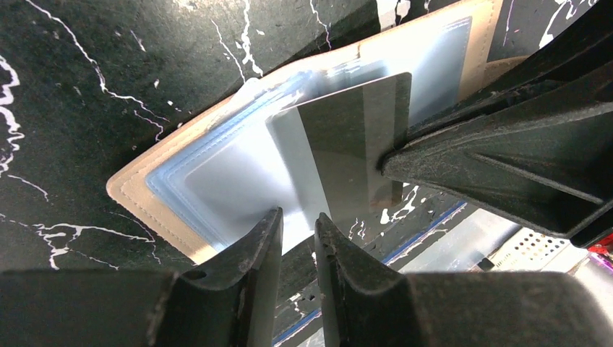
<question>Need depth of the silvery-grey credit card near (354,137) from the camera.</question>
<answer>The distance from the camera to the silvery-grey credit card near (354,137) is 13.0cm.</answer>
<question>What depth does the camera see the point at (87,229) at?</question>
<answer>From the viewpoint of this photo, the point at (87,229) is 11.2cm away.</answer>
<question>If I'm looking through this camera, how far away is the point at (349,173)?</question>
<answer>The point at (349,173) appears at a camera distance of 14.6cm.</answer>
